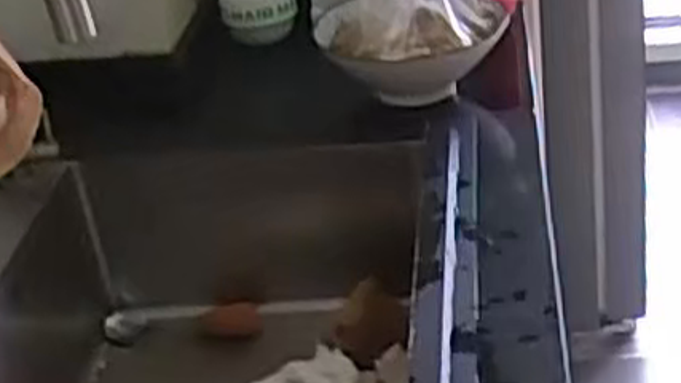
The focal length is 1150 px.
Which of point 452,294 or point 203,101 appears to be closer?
point 452,294

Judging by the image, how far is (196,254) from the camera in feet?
4.17

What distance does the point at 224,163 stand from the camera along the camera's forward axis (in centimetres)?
111.7

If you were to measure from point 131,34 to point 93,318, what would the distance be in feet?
0.94

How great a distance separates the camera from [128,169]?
3.714 ft

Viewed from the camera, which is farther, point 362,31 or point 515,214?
point 362,31

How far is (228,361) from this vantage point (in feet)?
3.61

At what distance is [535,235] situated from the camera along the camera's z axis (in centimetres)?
92.0

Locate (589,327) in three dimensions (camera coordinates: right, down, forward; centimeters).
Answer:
(41.3, 22.7, 188.4)

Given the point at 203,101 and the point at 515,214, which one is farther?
the point at 203,101

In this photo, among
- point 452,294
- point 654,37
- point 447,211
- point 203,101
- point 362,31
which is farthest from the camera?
point 654,37

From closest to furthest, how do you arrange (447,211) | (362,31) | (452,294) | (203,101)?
(452,294) < (447,211) < (362,31) < (203,101)

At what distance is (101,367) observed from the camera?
3.703 feet

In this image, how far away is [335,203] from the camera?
1.19m

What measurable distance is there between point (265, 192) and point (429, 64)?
8.53 inches

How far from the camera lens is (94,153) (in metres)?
1.11

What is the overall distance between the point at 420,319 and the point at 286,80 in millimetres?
495

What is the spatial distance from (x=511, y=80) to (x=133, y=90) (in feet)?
1.22

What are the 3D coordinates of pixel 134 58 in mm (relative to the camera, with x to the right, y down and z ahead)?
(-212, -138, 1205)

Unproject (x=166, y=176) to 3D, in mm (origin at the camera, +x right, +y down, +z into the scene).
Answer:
(-169, -15, 1135)

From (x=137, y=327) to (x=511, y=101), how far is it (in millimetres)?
440

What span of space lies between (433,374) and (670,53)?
1.80m

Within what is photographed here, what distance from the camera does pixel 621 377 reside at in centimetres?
187.4
